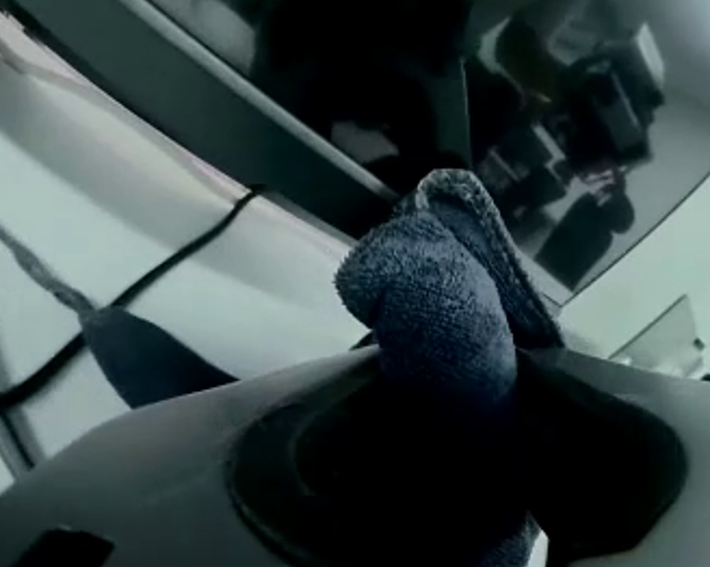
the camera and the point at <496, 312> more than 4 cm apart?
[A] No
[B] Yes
B
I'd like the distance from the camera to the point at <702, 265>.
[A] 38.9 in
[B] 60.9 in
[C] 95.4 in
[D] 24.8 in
A
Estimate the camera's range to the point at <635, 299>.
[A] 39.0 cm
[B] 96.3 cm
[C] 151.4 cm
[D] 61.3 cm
B
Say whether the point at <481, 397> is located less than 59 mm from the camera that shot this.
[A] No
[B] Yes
A
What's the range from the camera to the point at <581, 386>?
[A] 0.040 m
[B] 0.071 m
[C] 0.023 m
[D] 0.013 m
B
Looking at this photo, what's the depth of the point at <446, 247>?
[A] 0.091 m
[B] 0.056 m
A
